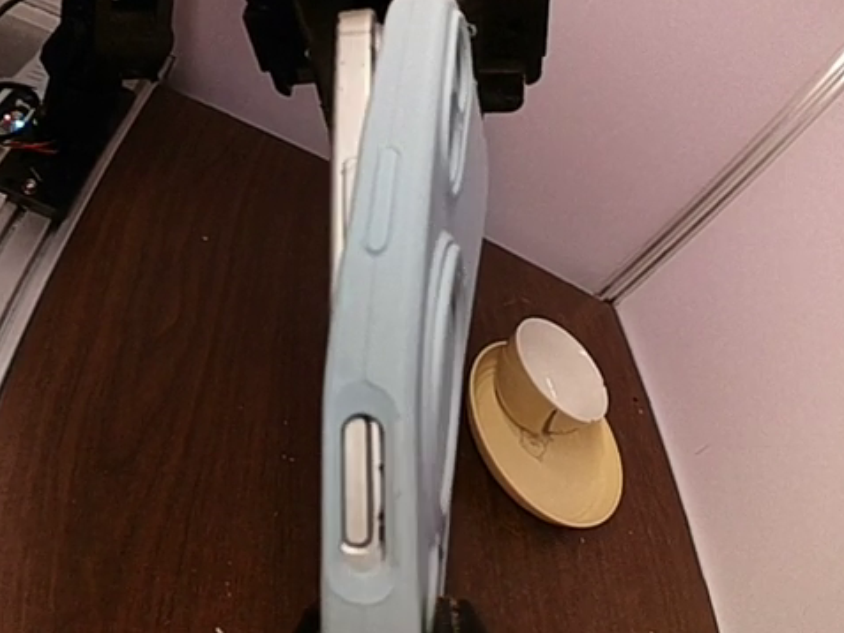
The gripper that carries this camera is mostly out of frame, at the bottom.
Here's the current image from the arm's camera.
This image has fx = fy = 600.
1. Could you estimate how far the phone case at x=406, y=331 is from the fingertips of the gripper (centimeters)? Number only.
5.5
